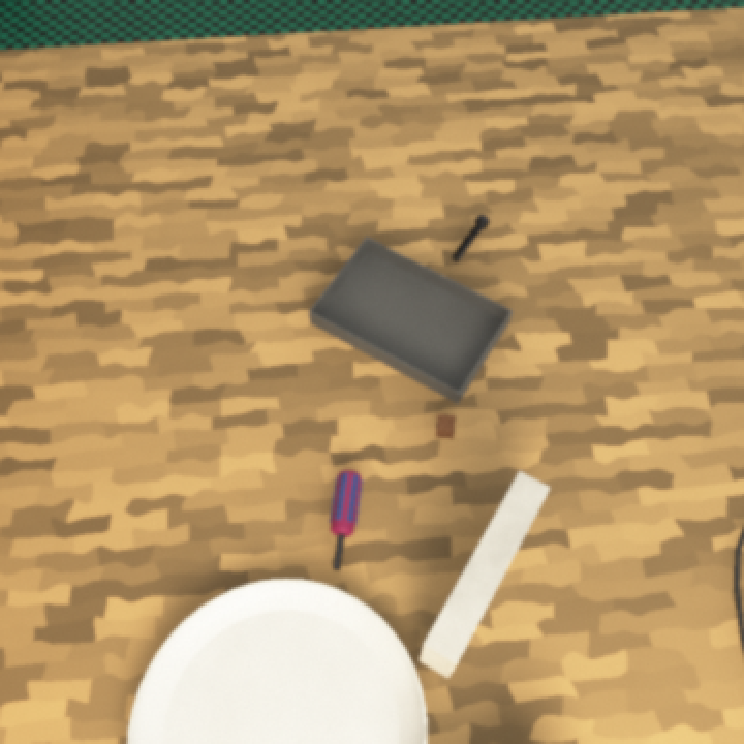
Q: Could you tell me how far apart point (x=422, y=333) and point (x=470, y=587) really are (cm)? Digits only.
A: 29.3
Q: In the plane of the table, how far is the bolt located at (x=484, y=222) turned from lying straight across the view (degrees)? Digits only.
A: 56
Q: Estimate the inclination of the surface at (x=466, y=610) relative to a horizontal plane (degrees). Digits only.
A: 0
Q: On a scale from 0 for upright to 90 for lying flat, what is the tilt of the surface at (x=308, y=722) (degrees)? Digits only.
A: 90
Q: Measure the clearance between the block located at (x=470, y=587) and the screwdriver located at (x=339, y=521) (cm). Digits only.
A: 9.7
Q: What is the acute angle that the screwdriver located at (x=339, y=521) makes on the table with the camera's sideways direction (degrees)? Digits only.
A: 83
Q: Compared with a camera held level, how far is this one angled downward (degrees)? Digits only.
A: 63
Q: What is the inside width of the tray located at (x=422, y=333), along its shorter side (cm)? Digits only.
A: 10.6
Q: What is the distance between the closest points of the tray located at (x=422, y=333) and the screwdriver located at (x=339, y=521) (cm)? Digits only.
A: 11.5
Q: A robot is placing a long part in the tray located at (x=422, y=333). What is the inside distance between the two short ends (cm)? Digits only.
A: 17.1
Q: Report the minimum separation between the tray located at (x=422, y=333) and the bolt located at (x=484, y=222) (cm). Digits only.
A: 3.4
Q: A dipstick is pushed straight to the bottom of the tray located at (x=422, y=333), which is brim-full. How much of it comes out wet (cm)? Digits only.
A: 2.1
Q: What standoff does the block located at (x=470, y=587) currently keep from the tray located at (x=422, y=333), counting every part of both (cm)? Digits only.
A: 11.1
